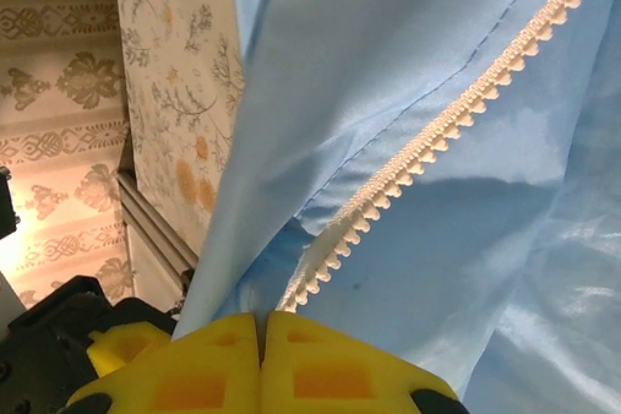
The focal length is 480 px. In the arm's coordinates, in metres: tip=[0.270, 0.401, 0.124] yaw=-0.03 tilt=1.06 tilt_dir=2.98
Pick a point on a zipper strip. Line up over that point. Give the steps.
Zipper strip: pixel (447, 125)
Spot straight below the gripper: (562, 212)
Gap right in the picture ~ -0.002 m
Gap up in the picture ~ 0.035 m
Picture right, in the arm's axes = (cos(yaw), sin(yaw)) = (cos(-0.03), sin(-0.03)) = (1.000, -0.030)
Picture up, in the arm's axes = (-sin(yaw), cos(yaw)) = (0.030, 1.000)
Move = gap right * picture right + gap up * picture up = -0.002 * (1.000, -0.030) + 0.035 * (0.030, 1.000) = (-0.001, 0.035) m
Target = tip + move = (0.270, 0.401) + (-0.001, 0.035) = (0.269, 0.436) m
Distance to move = sqrt((-0.001)**2 + 0.035**2) = 0.035 m
Already lined up (within 0.02 m)? 0.035 >= 0.02, so no
